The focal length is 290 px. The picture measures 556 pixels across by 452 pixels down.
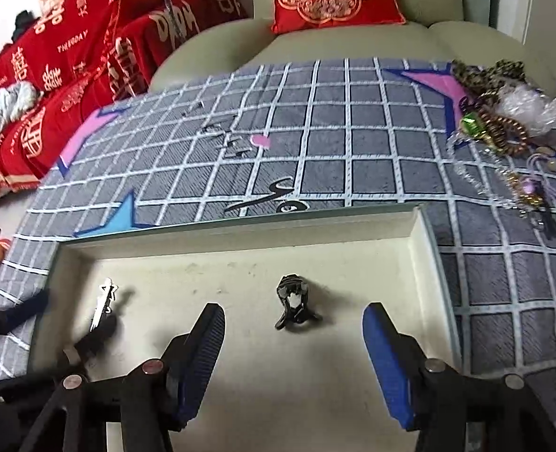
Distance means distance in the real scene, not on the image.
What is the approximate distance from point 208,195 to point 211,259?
0.215 ft

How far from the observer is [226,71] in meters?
0.602

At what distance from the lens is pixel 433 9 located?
662 millimetres

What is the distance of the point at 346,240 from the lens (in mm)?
184

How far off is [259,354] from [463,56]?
72.1 centimetres

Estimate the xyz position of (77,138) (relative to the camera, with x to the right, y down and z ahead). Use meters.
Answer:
(-0.354, -0.157, 0.405)

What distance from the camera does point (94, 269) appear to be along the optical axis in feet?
0.729

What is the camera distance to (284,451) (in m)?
0.122

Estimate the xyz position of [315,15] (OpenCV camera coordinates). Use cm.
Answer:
(10.1, -62.5, 68.9)

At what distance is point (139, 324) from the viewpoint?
0.600 ft

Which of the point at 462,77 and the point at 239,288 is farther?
the point at 462,77

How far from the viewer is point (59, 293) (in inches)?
7.79

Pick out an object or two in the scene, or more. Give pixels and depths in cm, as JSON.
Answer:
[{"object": "pale green armchair", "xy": [348, 42], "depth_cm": 61.1}, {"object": "white grid", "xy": [348, 160], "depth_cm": 23.1}]

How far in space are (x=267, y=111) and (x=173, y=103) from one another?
0.533ft

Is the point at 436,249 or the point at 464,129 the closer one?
the point at 436,249

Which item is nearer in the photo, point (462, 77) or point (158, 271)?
point (158, 271)

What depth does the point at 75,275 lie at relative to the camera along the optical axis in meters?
0.218

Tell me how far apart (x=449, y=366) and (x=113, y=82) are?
40.68 inches
